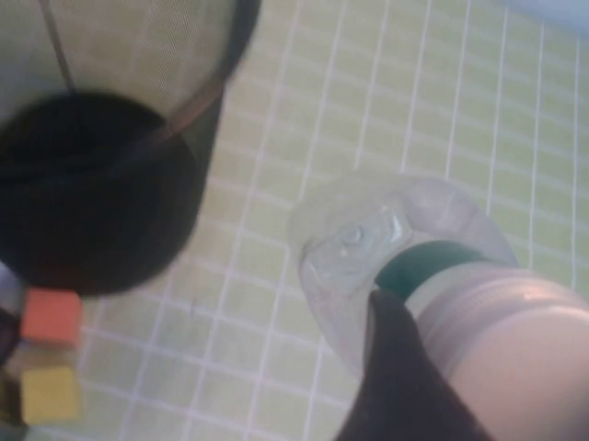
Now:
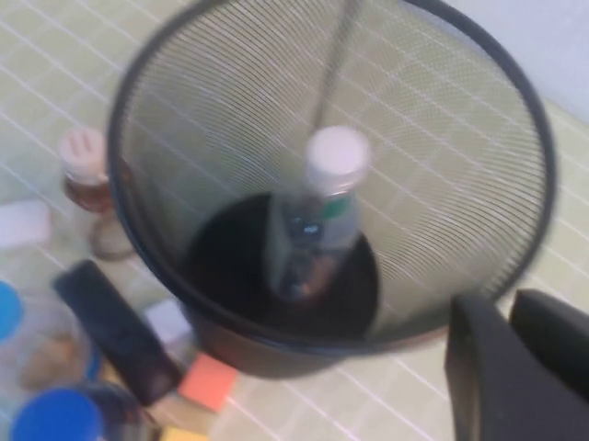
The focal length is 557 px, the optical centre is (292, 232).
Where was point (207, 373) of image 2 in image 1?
[43, 304]
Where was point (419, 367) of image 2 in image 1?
[264, 233]
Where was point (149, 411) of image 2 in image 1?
[3, 368]
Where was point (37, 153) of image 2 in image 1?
out of view
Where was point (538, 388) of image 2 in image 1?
on the gripper
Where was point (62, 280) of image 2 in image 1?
out of view
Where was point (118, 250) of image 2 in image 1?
out of view
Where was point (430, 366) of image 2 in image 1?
[274, 229]
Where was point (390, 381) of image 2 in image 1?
[241, 255]
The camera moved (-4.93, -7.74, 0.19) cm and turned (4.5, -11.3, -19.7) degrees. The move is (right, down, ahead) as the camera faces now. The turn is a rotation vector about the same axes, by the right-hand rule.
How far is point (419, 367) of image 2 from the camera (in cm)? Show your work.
Same point in image 1: (264, 233)
Lens distortion: small
Corrected for the turn = (264, 233) rotated by (-4.5, 11.3, 19.7) degrees = (366, 286)
Disparity in y = 286 - 367 = -81 px
Pixels from centre = 286 - 232 = 54 px
Depth = (focal length * move down - pixels from centre * move ahead) / disparity = (557 * (-7.74) - 54 * 0.19) / (-81) = (-4311.18 - 10.26) / (-81) = -4321.44 / (-81) = 53.4 cm
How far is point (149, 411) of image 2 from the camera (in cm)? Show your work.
Same point in image 1: (3, 368)
Lens distortion: small
Corrected for the turn = (3, 368) rotated by (-4.5, 11.3, 19.7) degrees = (93, 320)
Disparity in y = 320 - 411 = -91 px
Pixels from centre = 320 - 232 = 88 px
Depth = (focal length * move down - pixels from centre * move ahead) / disparity = (557 * (-7.74) - 88 * 0.19) / (-91) = (-4311.18 - 16.72) / (-91) = -4327.9 / (-91) = 47.6 cm
